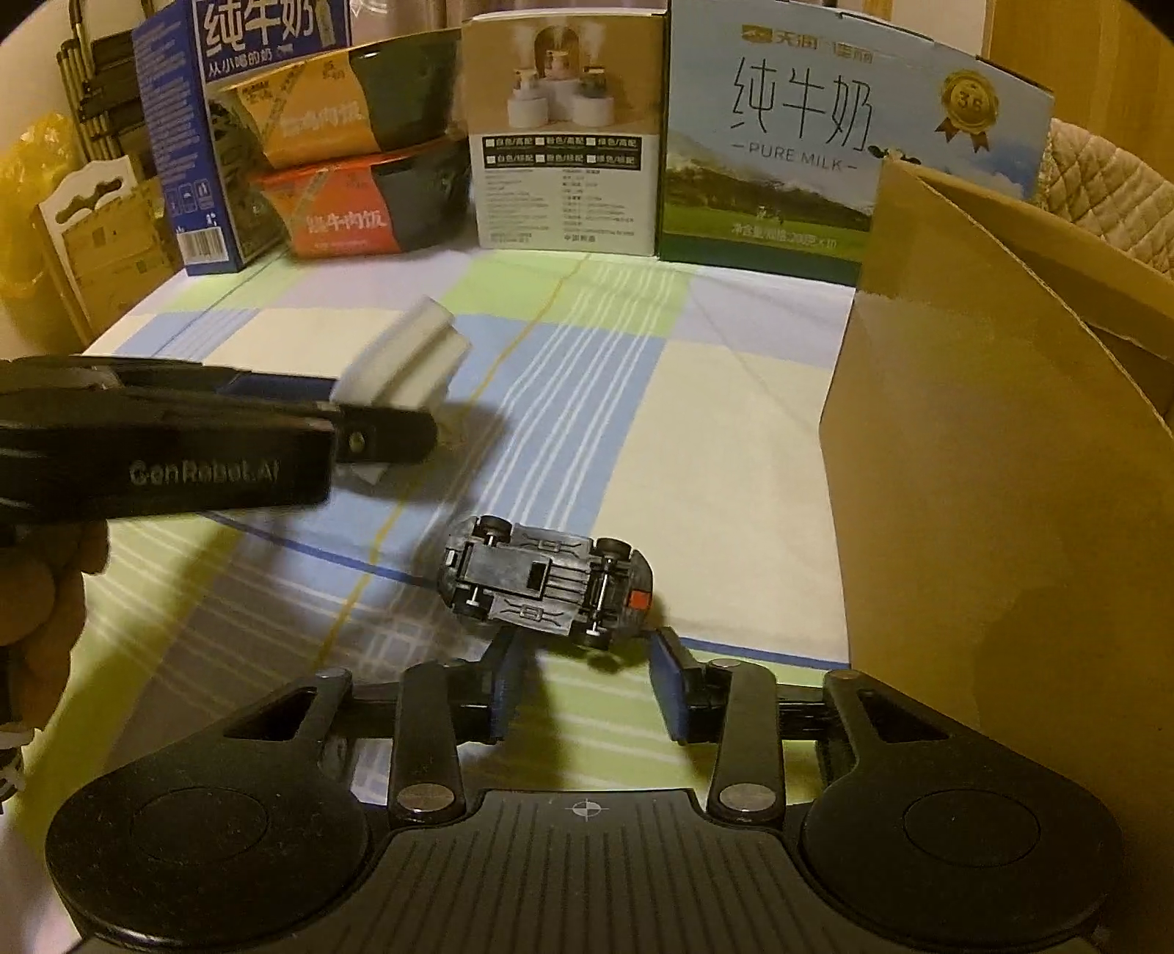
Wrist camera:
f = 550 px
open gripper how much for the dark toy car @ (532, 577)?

2.6 cm

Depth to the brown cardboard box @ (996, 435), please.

8.4 cm

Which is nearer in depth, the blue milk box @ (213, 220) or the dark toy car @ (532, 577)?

The dark toy car

